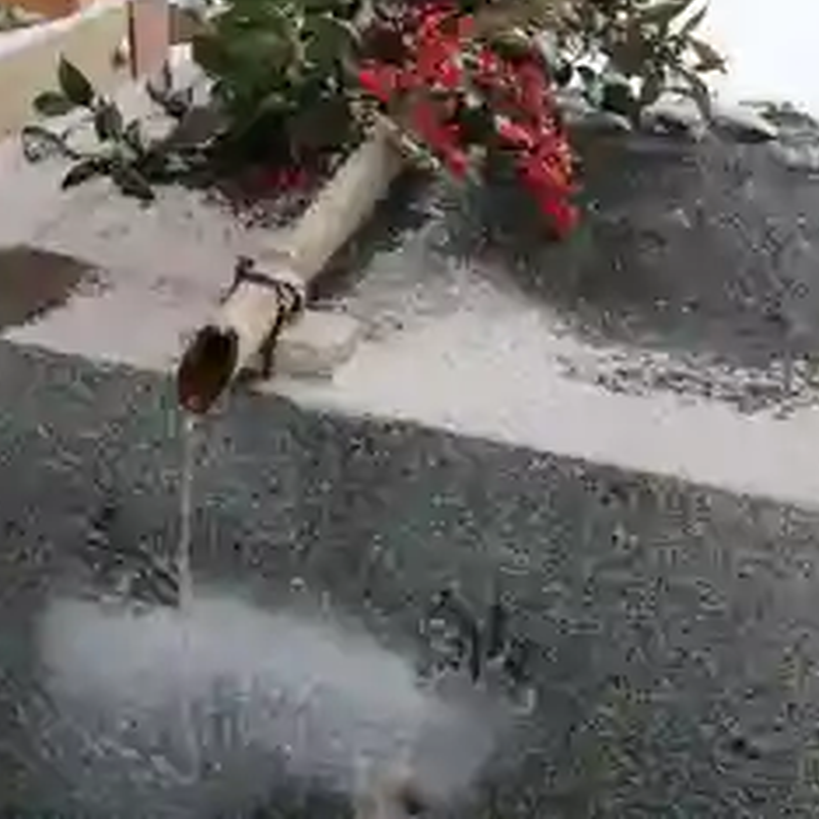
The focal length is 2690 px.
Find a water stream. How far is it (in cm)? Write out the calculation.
Location: (187, 505)
Endpoints: (183, 411), (187, 610)
Apparent span = √((187 − 183)² + (610 − 411)²) = 199 px
Actual span ≈ 19.0 cm
Depth = focal length × actual span / apparent span = 2690 × 19.0 / 199 = 256.8 cm
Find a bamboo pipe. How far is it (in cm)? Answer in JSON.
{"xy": [323, 232], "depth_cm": 272.3}
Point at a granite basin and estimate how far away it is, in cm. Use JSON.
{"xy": [446, 488], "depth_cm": 248.3}
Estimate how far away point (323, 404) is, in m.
2.50
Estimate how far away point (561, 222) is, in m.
2.81
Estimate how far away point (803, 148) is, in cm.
306.0
